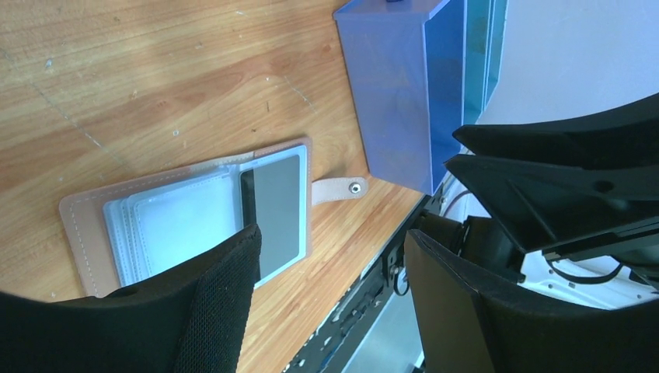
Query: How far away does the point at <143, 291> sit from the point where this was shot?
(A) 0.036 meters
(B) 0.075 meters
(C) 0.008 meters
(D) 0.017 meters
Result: (B) 0.075 meters
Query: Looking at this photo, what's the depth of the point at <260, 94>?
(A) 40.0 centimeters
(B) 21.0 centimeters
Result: (B) 21.0 centimeters
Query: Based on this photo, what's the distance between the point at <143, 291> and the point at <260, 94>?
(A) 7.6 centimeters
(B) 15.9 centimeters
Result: (B) 15.9 centimeters
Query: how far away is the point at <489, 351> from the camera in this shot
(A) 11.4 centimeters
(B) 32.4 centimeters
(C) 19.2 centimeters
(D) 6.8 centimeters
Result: (D) 6.8 centimeters
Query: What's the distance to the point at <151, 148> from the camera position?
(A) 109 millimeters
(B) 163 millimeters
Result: (B) 163 millimeters
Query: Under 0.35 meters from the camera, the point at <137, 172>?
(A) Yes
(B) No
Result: (A) Yes
